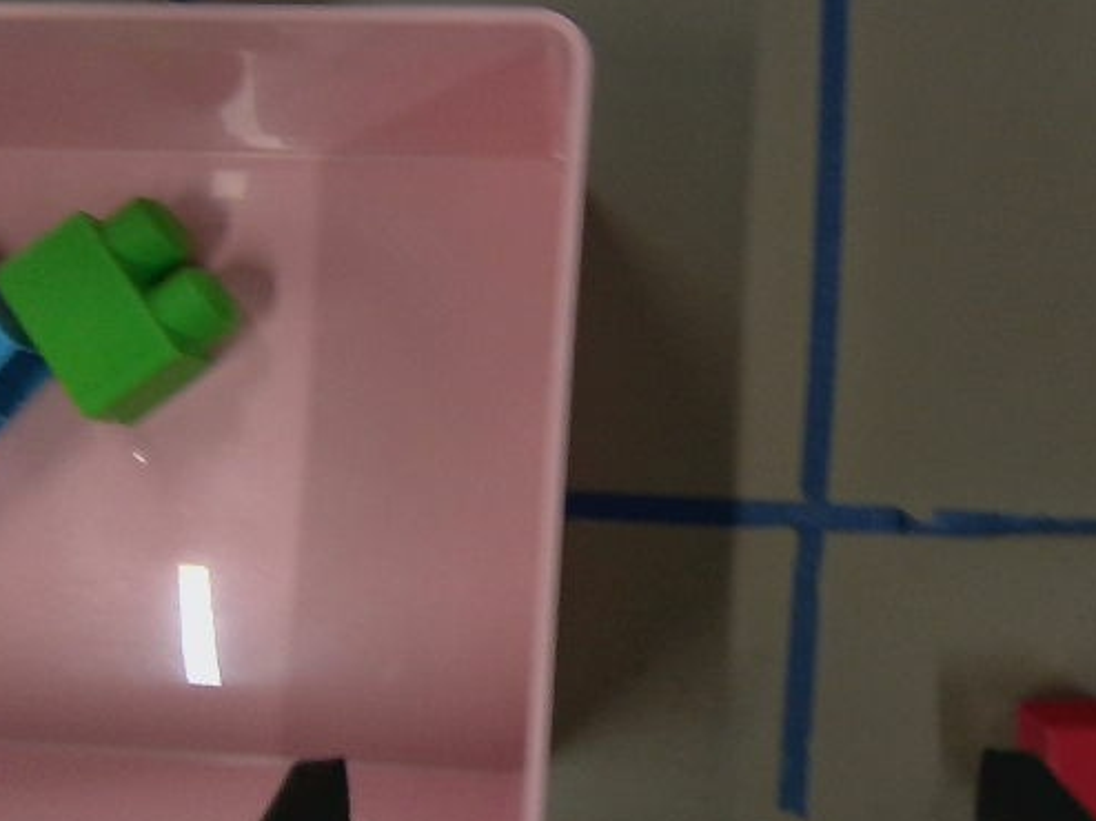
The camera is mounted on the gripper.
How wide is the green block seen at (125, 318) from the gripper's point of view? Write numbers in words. six centimetres
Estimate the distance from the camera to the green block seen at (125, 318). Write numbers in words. thirty-five centimetres
